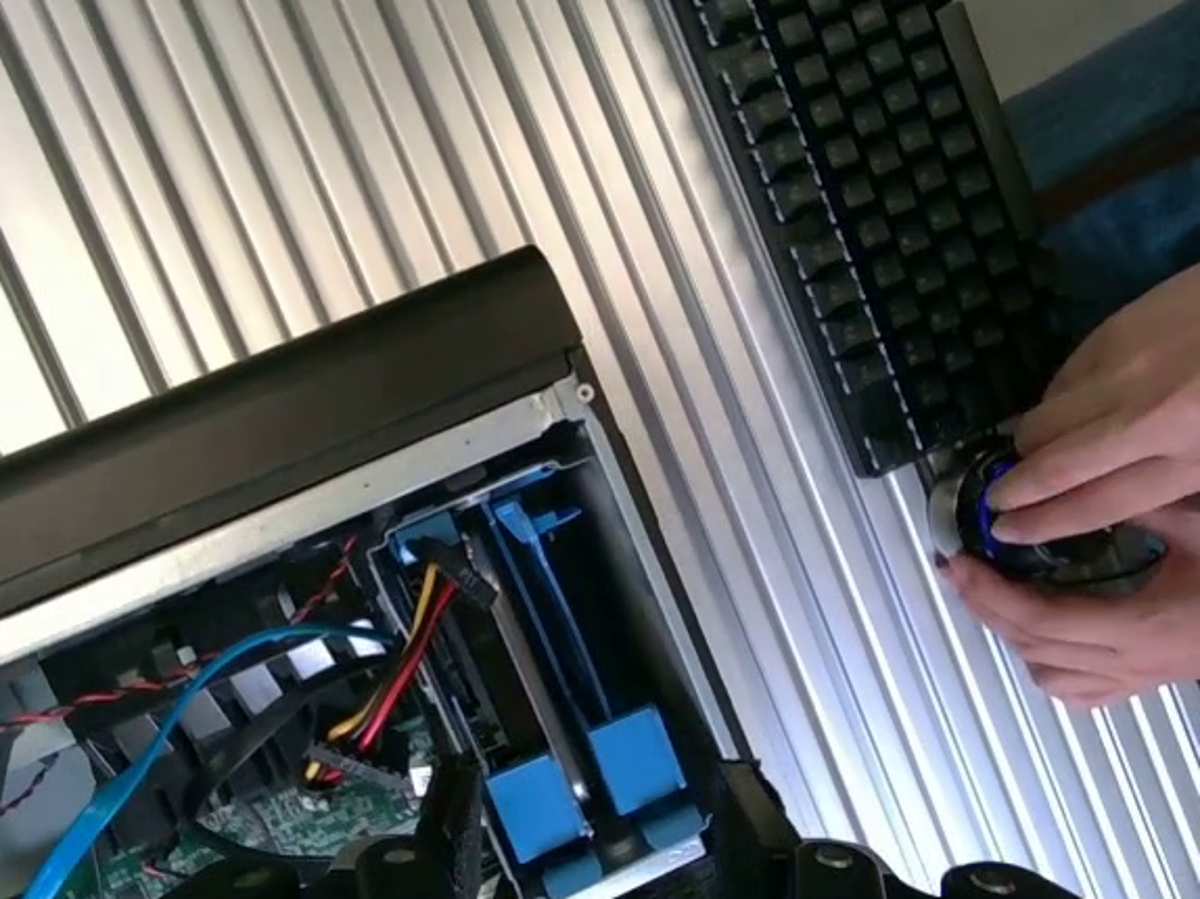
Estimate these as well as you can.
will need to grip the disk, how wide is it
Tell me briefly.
The estimated width of the disk is 0.022 meters.

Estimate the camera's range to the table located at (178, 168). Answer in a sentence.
The distance between the lens and the table is 0.371 meters.

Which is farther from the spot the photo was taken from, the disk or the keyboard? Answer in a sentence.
Looking at the disk and the keyboard, the one further back is the keyboard.

